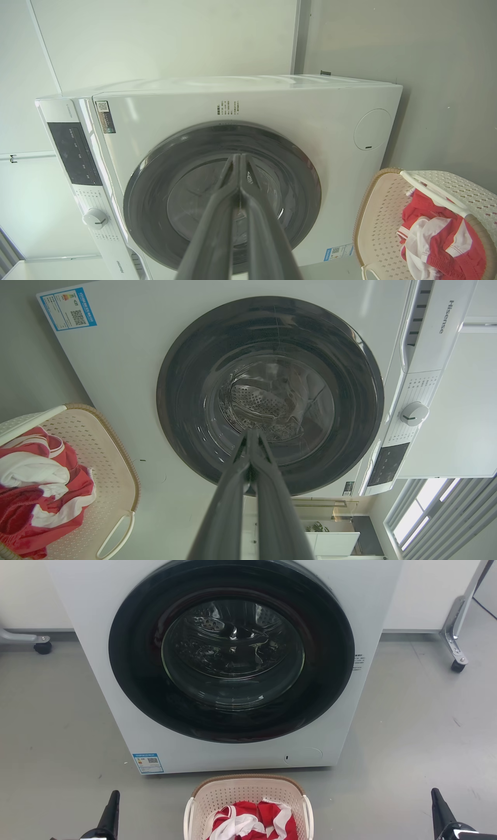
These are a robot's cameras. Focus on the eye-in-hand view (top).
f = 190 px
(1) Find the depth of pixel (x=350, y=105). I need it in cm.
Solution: about 43.0cm
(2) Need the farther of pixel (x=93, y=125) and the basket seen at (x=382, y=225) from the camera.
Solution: the basket seen at (x=382, y=225)
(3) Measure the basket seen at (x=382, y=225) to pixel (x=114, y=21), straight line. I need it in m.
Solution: about 1.212m
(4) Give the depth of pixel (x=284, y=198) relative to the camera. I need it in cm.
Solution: about 50.5cm
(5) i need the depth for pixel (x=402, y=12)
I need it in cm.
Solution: about 44.5cm
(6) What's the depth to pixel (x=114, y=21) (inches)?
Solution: about 30.1in
